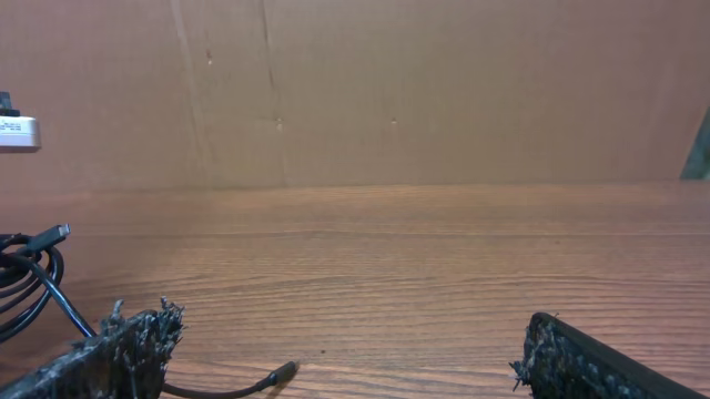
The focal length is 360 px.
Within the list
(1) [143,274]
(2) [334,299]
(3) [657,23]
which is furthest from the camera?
(3) [657,23]

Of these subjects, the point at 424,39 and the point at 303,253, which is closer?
the point at 303,253

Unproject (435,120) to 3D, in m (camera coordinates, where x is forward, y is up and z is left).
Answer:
(0.584, 0.126, -0.135)

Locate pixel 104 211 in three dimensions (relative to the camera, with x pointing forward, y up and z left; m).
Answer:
(0.606, -0.023, 0.420)

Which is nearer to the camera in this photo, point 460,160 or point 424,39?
point 424,39

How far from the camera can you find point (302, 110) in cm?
59.6

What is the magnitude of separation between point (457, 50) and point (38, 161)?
2.555 ft

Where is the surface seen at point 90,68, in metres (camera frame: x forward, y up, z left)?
(0.594, 0.216, 0.436)

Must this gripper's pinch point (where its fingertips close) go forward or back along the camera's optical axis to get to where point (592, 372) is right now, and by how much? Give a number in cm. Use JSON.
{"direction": "back", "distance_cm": 2.5}

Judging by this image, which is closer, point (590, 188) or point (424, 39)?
point (424, 39)

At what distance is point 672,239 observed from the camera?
1.422 feet

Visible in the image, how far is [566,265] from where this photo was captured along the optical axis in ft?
1.317

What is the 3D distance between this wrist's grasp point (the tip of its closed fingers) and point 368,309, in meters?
0.275

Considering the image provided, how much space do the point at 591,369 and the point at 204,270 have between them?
431 mm

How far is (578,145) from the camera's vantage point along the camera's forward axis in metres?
0.582

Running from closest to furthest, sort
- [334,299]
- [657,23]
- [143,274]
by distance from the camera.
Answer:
[334,299]
[143,274]
[657,23]

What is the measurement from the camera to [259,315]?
36.1 centimetres

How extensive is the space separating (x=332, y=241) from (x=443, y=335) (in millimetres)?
201

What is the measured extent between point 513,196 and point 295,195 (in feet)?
1.158

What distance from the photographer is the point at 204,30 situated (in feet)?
1.829

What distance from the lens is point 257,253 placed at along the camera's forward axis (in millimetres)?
462

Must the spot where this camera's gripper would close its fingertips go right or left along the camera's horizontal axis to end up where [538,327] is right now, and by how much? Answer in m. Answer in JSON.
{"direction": "right", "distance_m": 0.047}

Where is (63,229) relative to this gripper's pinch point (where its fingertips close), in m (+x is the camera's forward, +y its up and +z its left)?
(0.161, 0.012, 0.206)

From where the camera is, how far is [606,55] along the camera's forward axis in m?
0.524

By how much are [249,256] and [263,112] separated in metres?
0.262

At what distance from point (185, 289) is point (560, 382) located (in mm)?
405

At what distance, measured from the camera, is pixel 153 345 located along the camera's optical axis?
0.281 ft
